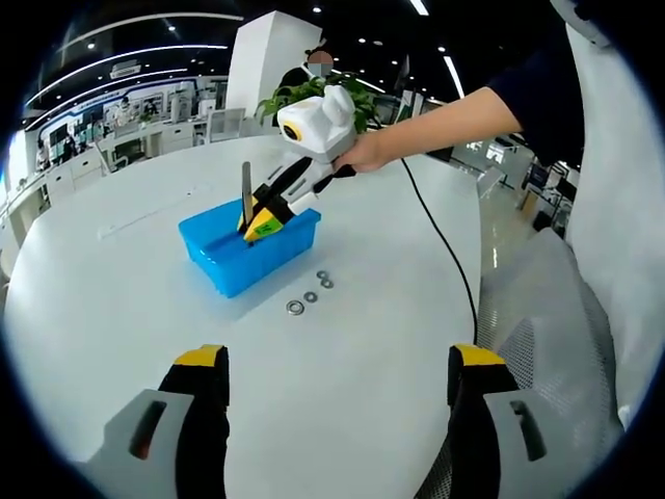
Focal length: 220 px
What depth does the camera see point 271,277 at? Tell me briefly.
It's about 26.4 cm away.

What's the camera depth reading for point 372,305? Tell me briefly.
25.5 cm, roughly.

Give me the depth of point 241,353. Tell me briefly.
Around 17.5 cm.

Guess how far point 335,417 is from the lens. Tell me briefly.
It's 14.3 cm away.

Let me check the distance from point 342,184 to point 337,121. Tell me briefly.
About 38.6 cm apart.

